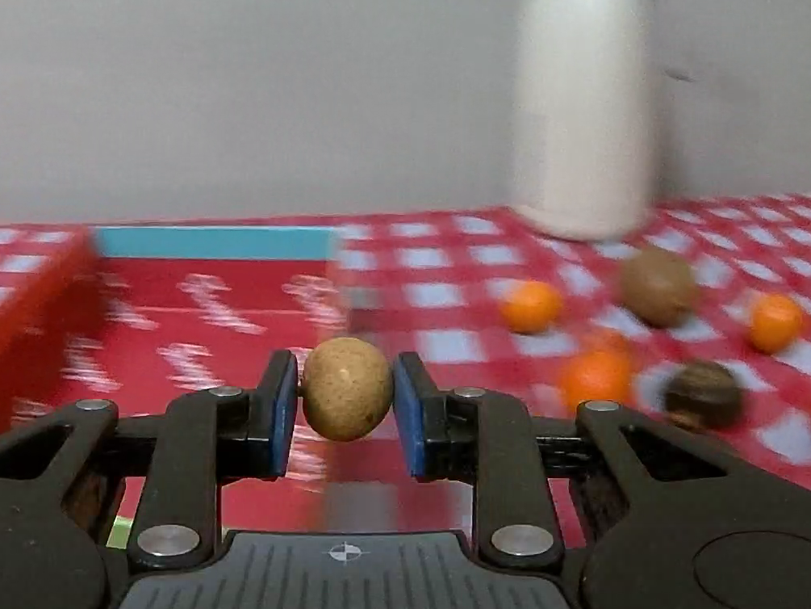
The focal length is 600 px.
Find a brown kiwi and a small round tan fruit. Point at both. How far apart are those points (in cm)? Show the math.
Brown kiwi: pixel (658, 287), depth ≈ 32.0 cm
Small round tan fruit: pixel (344, 390), depth ≈ 12.6 cm
Offset across the image ≈ 18.4 cm
Depth offset = 32.0 − 12.6 = 19.4 cm
Distance = √(offset across the image² + depth offset²) = √(18.4² + 19.4²) = 26.7 cm
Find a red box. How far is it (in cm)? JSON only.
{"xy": [194, 309], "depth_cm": 37.1}
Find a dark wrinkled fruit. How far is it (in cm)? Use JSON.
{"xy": [704, 394], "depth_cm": 23.1}
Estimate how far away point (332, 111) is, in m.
0.558
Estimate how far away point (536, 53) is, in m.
0.436
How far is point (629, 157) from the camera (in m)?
0.434
